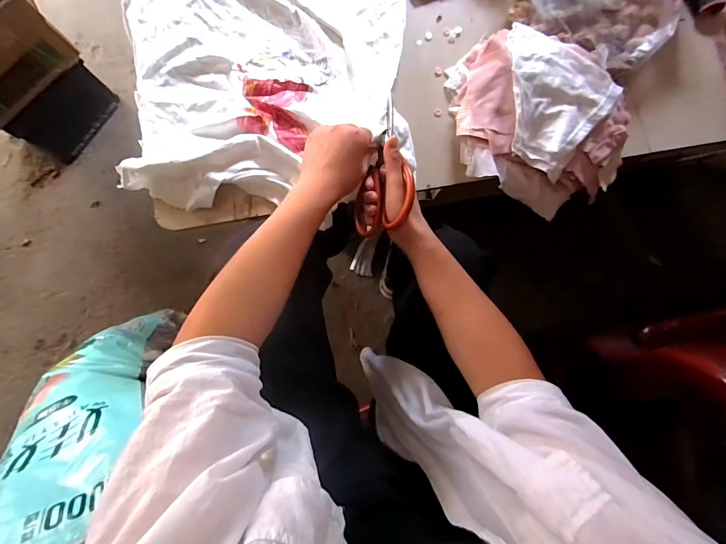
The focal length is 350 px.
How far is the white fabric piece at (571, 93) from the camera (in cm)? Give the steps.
Edges: (509, 30), (610, 113)
Actual size ≈ 19.7 cm
Size in pixels = √((610 − 509)² + (113 − 30)²) = 131 px
Depth = focal length × actual size / size in pixels = 350 × 19.7 / 131 = 52.6 cm
